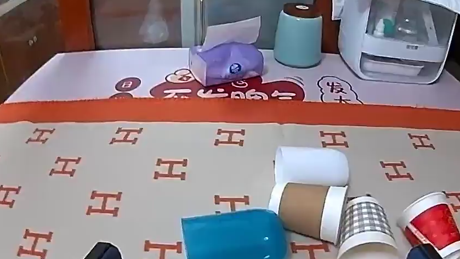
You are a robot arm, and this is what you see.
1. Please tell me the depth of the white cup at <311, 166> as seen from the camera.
41.6 centimetres
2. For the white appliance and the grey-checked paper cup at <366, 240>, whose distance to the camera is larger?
The white appliance
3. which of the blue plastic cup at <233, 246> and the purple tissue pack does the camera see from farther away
The purple tissue pack
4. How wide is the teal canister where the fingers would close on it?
10.5 centimetres
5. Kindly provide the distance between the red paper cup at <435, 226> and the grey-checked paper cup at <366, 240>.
9.6 centimetres
